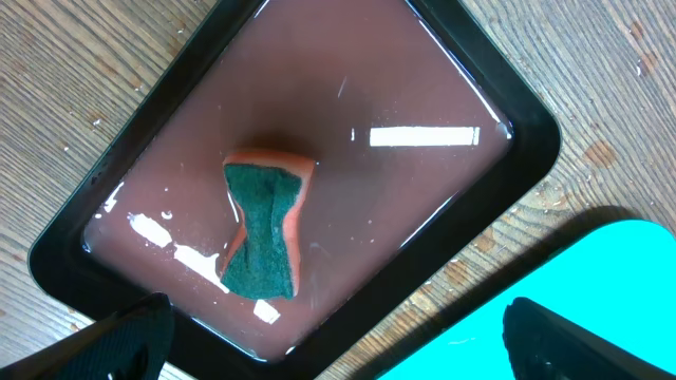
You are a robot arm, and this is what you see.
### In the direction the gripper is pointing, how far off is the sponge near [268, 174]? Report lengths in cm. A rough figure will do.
Estimated 11 centimeters.

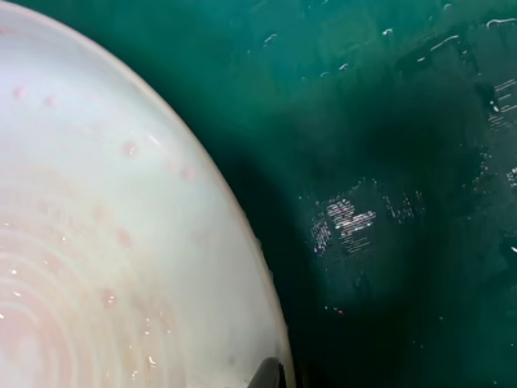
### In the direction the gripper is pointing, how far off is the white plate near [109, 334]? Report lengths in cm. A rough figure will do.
Estimated 2 centimeters.

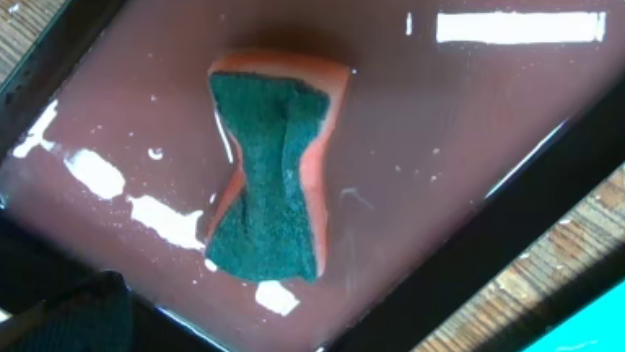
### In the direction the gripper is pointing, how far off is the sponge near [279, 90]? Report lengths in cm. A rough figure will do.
Estimated 11 centimeters.

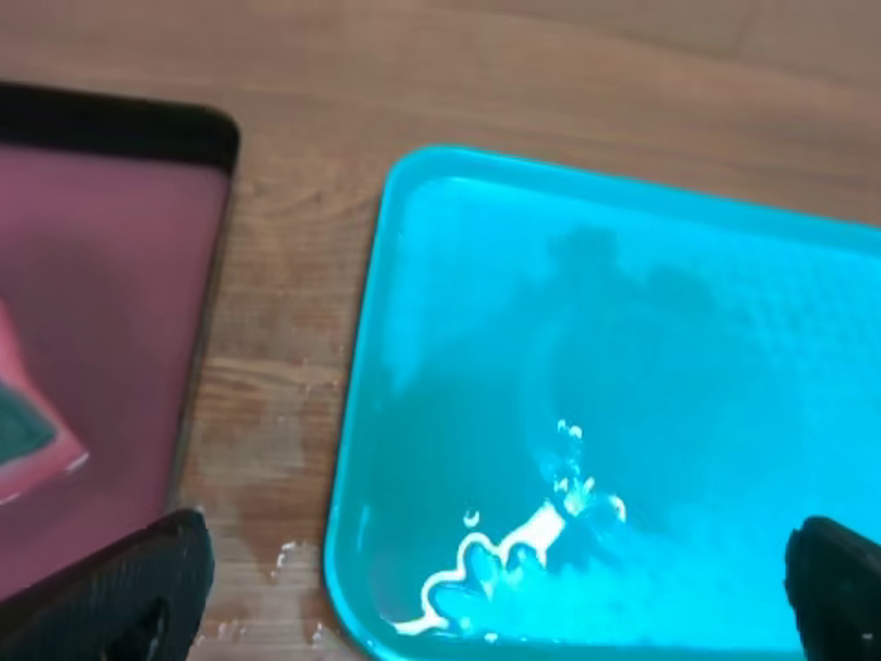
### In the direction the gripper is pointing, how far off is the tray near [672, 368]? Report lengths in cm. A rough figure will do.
Estimated 23 centimeters.

